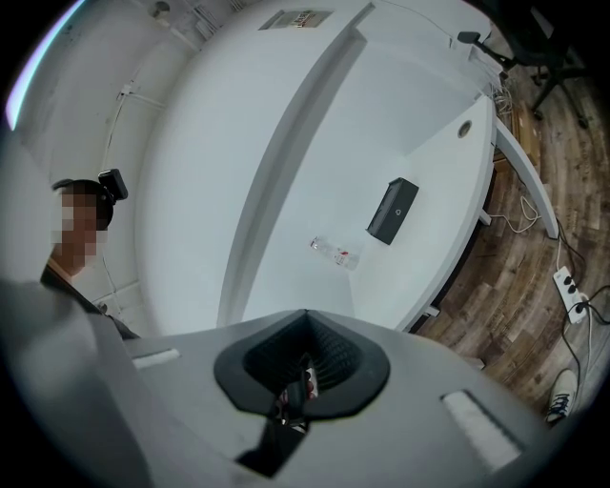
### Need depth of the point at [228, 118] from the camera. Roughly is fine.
0.67 metres

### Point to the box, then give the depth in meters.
[394, 212], 0.46 metres

